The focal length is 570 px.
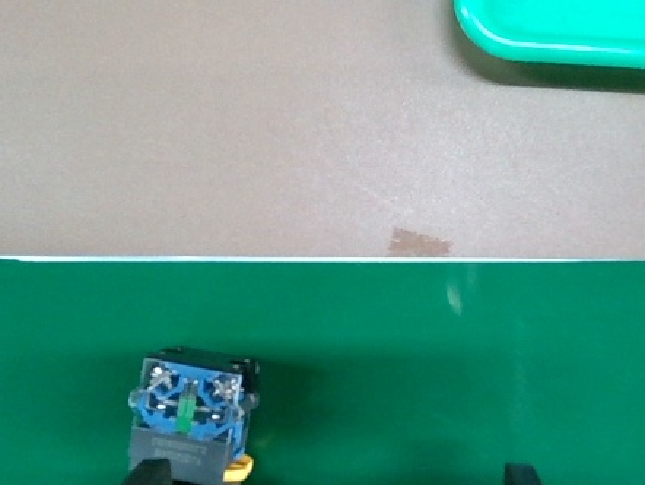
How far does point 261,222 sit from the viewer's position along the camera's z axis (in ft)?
0.932

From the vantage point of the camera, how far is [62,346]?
22.1 cm

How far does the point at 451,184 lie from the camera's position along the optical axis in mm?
273

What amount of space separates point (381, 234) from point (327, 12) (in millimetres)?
112

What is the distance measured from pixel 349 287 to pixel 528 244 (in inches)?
4.30

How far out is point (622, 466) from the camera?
191 millimetres

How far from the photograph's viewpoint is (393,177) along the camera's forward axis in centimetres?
27.7

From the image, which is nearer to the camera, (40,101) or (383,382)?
(383,382)

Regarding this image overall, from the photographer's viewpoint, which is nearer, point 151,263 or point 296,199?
point 151,263

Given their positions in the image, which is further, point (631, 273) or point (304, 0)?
point (304, 0)

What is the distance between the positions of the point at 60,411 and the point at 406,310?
13.5 cm

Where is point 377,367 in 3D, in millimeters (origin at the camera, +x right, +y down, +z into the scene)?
(20, 46, 205)

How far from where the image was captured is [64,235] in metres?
0.297

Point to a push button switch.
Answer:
(190,418)

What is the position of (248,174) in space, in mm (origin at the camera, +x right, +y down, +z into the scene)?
(-35, -33, 286)

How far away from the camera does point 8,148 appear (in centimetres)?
30.2

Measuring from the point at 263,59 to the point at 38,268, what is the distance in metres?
0.142

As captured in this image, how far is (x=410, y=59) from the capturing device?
0.912 ft
